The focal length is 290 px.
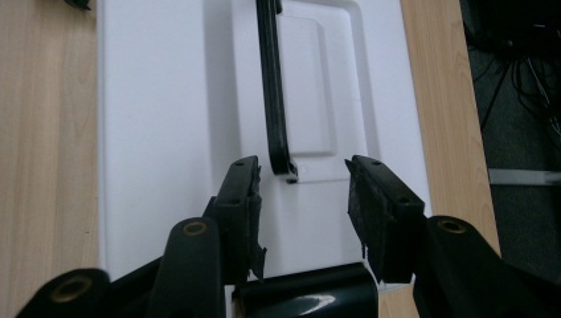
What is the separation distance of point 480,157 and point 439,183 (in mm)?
85

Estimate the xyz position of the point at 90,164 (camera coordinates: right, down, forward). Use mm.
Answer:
(-165, 5, 249)

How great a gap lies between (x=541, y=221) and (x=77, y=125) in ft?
5.573

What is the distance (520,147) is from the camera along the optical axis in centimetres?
129.0

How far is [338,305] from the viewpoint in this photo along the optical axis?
0.140 metres

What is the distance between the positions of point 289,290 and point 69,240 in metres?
0.204

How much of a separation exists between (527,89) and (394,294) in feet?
5.085

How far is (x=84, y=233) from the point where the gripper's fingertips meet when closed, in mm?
223

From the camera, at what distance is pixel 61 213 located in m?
0.237

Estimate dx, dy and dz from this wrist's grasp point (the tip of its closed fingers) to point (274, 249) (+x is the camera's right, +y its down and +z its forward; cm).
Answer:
(-1.2, 4.1, 3.7)

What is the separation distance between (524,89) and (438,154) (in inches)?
55.30

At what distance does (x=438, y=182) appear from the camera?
1.180 ft

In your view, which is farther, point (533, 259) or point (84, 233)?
point (533, 259)

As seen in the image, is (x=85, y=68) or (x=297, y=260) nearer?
(x=297, y=260)

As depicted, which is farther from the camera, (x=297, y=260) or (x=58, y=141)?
(x=58, y=141)

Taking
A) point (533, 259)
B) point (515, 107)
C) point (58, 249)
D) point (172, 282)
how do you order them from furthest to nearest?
point (515, 107) → point (533, 259) → point (58, 249) → point (172, 282)

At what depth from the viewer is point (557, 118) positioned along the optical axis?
134.8 cm

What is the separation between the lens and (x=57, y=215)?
0.236 metres

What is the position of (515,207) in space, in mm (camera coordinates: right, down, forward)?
(1011, 209, 1226)

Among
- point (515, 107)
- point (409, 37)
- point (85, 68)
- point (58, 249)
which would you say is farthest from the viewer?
point (515, 107)

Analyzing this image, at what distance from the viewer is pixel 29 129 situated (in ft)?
0.786

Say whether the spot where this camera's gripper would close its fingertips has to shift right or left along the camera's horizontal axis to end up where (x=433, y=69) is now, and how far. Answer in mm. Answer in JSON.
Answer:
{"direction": "right", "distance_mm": 198}

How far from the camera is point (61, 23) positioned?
0.258m

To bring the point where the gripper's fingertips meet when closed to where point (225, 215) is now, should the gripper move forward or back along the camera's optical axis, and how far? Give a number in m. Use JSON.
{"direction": "back", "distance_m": 0.039}

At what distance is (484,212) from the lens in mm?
375

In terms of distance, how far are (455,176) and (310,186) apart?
0.297 meters

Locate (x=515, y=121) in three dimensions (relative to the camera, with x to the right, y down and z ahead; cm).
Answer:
(107.6, -17.1, 130.4)
